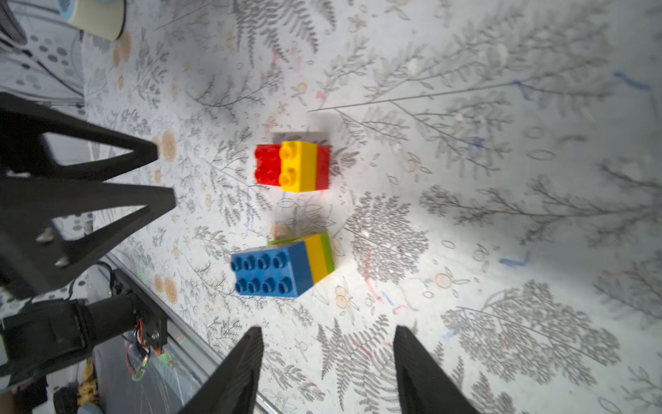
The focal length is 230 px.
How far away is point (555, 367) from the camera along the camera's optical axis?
124 mm

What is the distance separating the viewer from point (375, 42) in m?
0.156

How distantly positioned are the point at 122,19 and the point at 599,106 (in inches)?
21.03

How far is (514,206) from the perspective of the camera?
126mm

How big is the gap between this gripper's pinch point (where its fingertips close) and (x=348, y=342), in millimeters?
112

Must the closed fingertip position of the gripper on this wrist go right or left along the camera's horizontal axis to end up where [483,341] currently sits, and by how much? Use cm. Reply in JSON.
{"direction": "right", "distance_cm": 9.4}

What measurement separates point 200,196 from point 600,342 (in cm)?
34.8

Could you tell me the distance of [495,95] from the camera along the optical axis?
125 millimetres

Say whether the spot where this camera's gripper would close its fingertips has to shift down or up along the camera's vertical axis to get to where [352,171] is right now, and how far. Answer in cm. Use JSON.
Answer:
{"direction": "up", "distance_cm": 7.5}

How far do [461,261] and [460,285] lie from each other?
0.014 meters

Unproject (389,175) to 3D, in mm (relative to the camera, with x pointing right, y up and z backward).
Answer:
(43, 20, -160)

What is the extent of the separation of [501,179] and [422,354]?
10.1 centimetres

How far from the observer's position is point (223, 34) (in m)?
0.235

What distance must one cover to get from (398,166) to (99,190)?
17.9 cm

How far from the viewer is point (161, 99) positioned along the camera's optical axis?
313 mm

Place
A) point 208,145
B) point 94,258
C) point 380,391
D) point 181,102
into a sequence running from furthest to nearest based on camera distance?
point 181,102
point 208,145
point 380,391
point 94,258

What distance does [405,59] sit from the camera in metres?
0.147

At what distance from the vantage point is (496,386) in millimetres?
139

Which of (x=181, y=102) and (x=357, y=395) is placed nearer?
(x=357, y=395)

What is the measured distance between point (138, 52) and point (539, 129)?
0.470 m

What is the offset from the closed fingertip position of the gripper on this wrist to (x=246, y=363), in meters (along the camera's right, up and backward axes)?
(-0.028, 0.002, 0.018)

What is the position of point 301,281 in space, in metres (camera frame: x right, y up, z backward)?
(-0.018, -0.047, -0.157)

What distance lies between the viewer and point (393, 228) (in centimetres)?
16.3

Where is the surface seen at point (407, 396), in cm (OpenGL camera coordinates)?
(2.8, -6.3, -8.2)

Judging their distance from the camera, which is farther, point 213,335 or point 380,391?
point 213,335

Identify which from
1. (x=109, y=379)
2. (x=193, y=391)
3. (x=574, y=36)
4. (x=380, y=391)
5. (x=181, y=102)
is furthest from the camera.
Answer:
(x=109, y=379)

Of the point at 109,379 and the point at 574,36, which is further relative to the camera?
the point at 109,379
